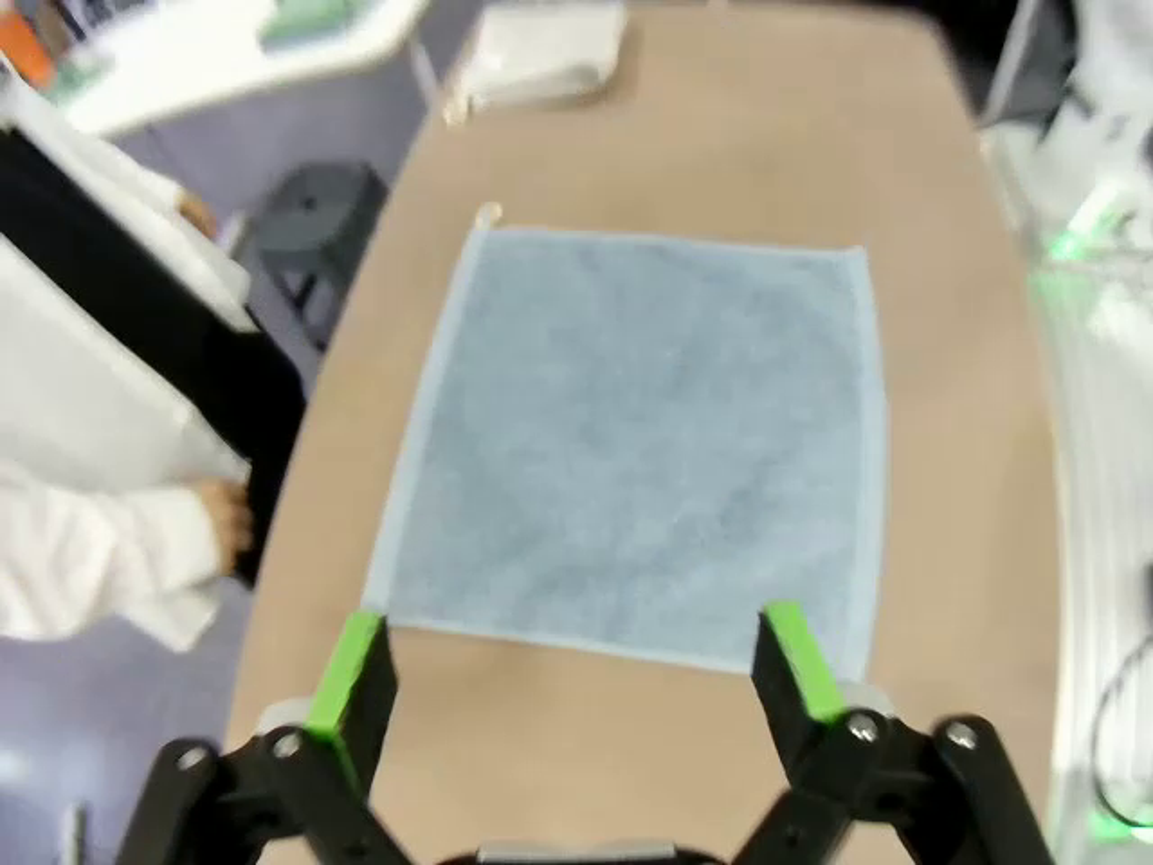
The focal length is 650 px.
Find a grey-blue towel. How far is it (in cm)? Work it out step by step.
Position in the image: (642, 458)
Endpoints: (407, 432), (885, 466)
Size in the image = sqrt((885 - 407)^2 + (466 - 432)^2) = 479 px
Real size: about 35.5 cm
Depth = focal length * real size / size in the image = 650 * 35.5 / 479 = 48.2 cm
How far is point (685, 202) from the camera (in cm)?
54.5
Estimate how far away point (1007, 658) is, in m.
0.36
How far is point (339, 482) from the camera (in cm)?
48.5
